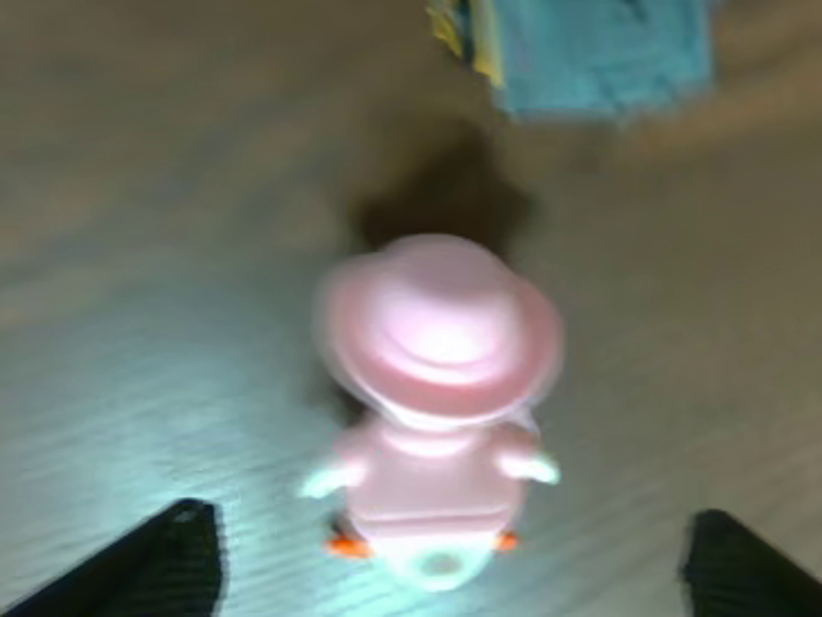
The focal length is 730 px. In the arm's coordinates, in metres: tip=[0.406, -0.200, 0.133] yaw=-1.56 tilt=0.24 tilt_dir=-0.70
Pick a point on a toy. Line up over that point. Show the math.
Toy: pixel (442, 338)
Where the gripper would land: (389, 339)
Offset right in the image ≈ 0.014 m
Offset up in the image ≈ 0.000 m
Image right, in the arm's axes = (cos(yaw), sin(yaw)) = (cos(-1.56), sin(-1.56)) = (0.011, -1.000)
Image up, in the arm's axes = (-sin(yaw), cos(yaw)) = (1.000, 0.011)
Move = offset right × image right + offset up × image up = 0.014 × (0.011, -1.000) + 0.000 × (1.000, 0.011) = (0.000, -0.014) m
New position = tip + move = (0.406, -0.200) + (0.000, -0.014) = (0.406, -0.214) m
Distance to move = √(0.000² + (-0.014)²) = 0.014 m
Lined up before the move (within 0.02 m)? 0.014 < 0.02, so yes
